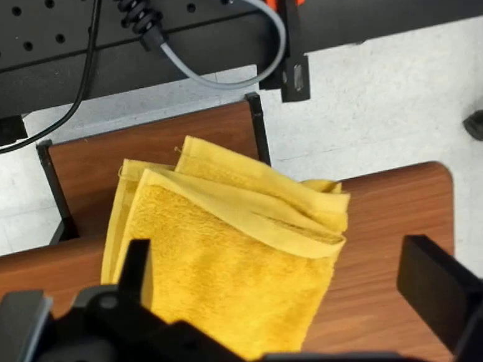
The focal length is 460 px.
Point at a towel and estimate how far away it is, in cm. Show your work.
Position in the image: (230, 281)
Edges: (112, 213), (330, 282)
Span in pixels = √((330 - 112)² + (282 - 213)²) = 229 px
True span ≈ 17.9 cm
Depth = focal length × true span / span in pixels = 460 × 17.9 / 229 = 36.0 cm
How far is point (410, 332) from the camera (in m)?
0.43
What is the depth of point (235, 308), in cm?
36.2
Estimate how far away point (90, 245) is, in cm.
38.2
